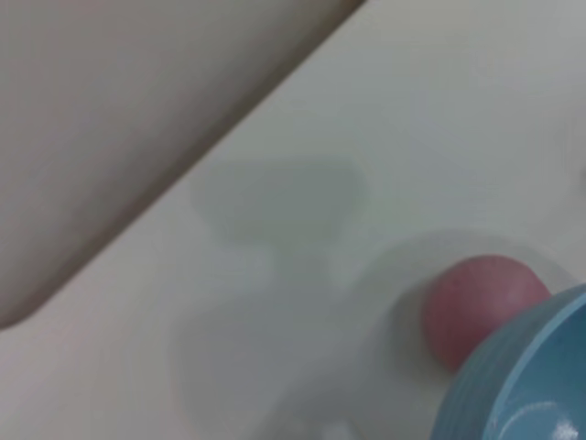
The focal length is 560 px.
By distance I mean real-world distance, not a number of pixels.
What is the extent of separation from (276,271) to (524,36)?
0.718ft

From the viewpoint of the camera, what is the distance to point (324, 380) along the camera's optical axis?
310 mm

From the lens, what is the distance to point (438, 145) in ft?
1.130

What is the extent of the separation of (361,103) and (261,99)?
0.303 feet

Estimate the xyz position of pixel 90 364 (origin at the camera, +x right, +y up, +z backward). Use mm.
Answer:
(-115, -83, -329)

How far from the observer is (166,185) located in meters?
0.405

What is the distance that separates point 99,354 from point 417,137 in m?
0.232

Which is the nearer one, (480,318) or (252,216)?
(480,318)

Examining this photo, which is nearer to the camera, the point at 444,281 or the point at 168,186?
the point at 444,281

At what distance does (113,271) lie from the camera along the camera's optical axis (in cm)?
34.5

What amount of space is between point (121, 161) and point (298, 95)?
121 millimetres

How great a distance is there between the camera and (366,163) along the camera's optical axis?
1.137 feet

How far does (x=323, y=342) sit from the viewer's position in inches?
12.45

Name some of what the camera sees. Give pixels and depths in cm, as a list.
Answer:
- pink ball (485,307): 26.7 cm

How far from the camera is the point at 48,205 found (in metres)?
0.327

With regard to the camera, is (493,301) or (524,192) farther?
(524,192)

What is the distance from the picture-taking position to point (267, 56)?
0.392 m

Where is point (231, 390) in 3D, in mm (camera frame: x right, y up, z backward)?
(-31, -94, -314)
